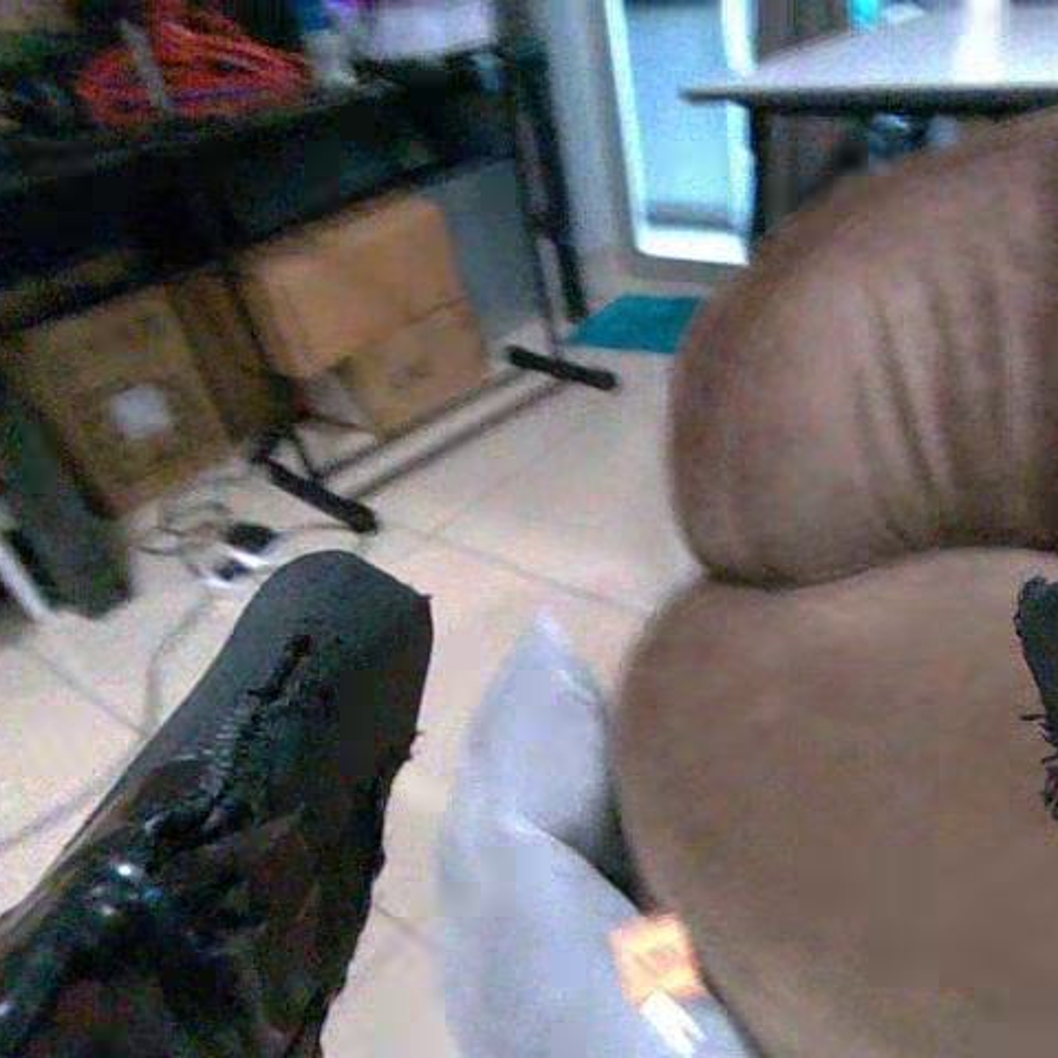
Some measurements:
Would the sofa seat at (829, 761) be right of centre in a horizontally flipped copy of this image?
no
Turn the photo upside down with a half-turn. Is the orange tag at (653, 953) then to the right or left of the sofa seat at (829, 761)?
right
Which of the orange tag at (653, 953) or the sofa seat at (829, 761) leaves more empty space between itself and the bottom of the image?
the sofa seat
